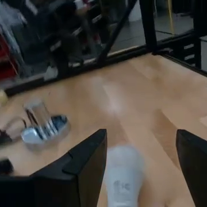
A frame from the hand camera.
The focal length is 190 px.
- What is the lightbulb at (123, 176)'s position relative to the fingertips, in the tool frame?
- left: 0.6 inches, down: 3.7 inches, forward: 3.1 inches
